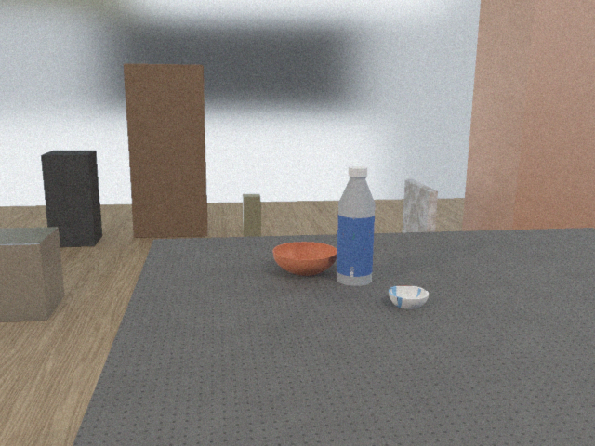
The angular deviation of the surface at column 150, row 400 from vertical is 90 deg.
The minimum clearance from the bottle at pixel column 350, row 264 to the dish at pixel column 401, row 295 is 0.067 m.
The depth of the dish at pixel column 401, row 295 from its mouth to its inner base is 0.014 m.
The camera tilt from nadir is 76 deg.
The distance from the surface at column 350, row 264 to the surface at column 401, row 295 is 0.096 m.
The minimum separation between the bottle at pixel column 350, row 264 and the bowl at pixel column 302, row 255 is 0.006 m.
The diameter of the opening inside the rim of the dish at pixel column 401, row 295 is 0.051 m.
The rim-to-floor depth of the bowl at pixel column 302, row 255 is 0.030 m.
